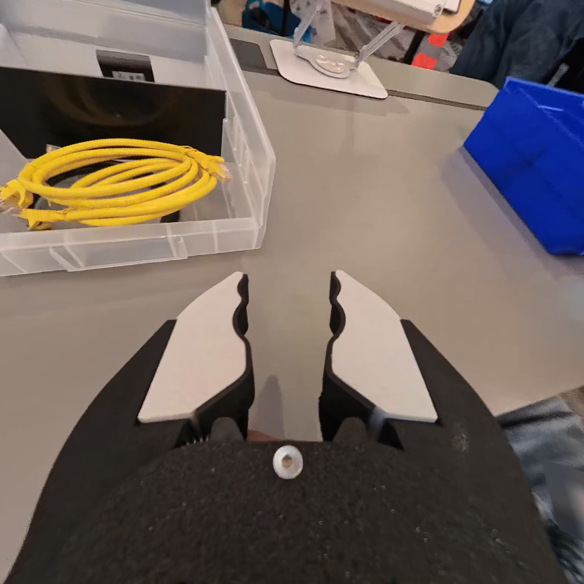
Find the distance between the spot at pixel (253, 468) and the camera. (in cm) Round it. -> Close to 5 cm.
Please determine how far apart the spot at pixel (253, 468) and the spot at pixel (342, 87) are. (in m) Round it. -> Approximately 0.60 m.
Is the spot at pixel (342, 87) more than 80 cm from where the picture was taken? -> No
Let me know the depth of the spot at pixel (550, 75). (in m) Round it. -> That's 2.49 m.
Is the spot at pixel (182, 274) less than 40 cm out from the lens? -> Yes
